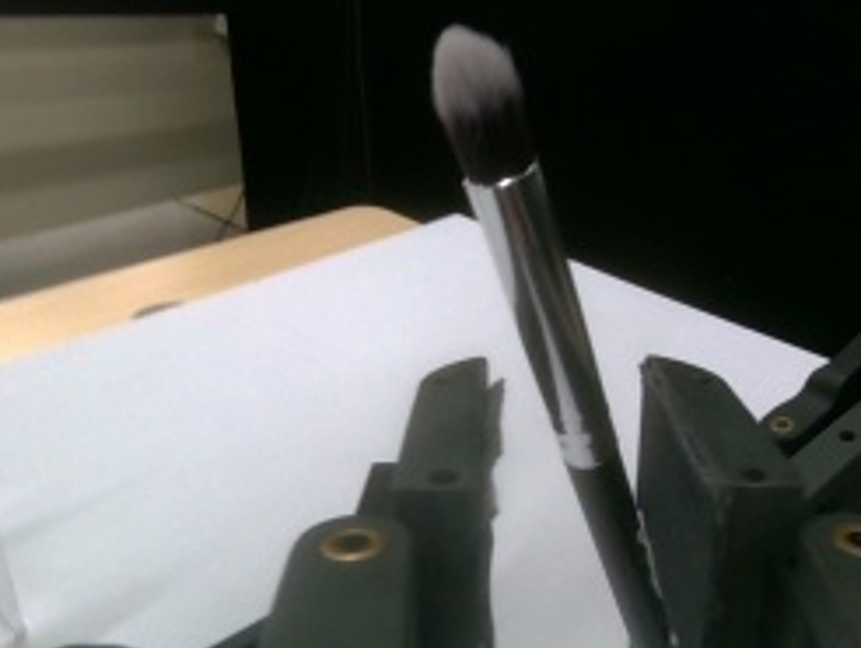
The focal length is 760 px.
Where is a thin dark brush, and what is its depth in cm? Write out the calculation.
Pixel: (474, 78)
Opposite edges: (464, 31), (496, 181)
Size in pixels = sqrt((496 - 464)^2 + (181 - 31)^2) = 153 px
True size ≈ 1.4 cm
Depth = focal length * true size / size in pixels = 760 * 1.4 / 153 = 7.0 cm
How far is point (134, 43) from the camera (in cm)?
147.3
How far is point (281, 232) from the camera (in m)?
0.603
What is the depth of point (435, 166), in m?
1.365
